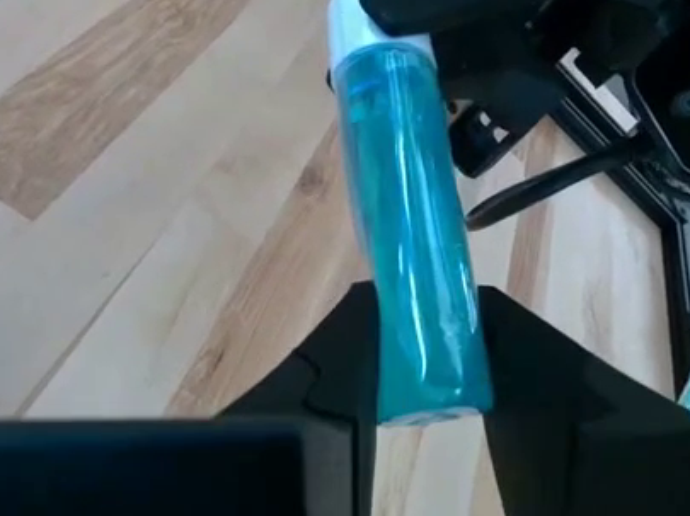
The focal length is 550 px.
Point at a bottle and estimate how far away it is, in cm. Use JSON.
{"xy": [414, 288], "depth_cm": 8.6}
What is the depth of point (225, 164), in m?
0.299
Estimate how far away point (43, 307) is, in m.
0.216
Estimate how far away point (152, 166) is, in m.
0.272
